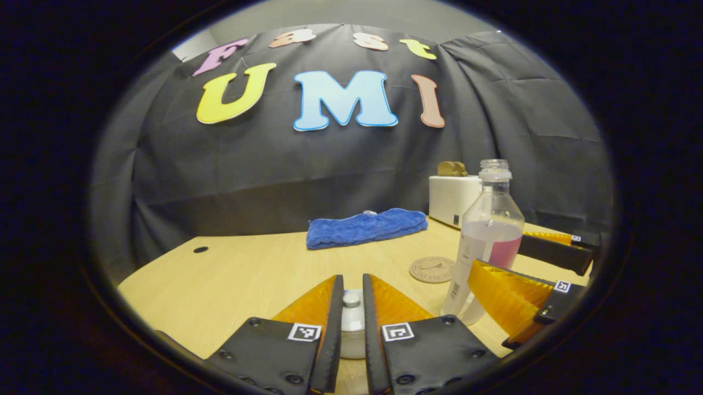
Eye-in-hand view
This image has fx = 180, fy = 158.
In terms of depth, which comes first from the camera: the spot at (x=286, y=108) or the spot at (x=338, y=315)?
the spot at (x=338, y=315)
How far is the spot at (x=459, y=118) from me, looking through this camera? Round it.
24 inches
So how far away from us is the spot at (x=342, y=234) in this picture? Round it.
18 inches
Where along the depth axis is the spot at (x=331, y=215), counting from the camera? Round it.
24 inches
Where along the depth axis is the spot at (x=341, y=293), counting from the camera? Round it.
4 inches
depth from camera for the spot at (x=300, y=138)
Round it.
22 inches
Measure how far the spot at (x=338, y=315) and the spot at (x=342, y=234) are from each other. Round it.
15 inches
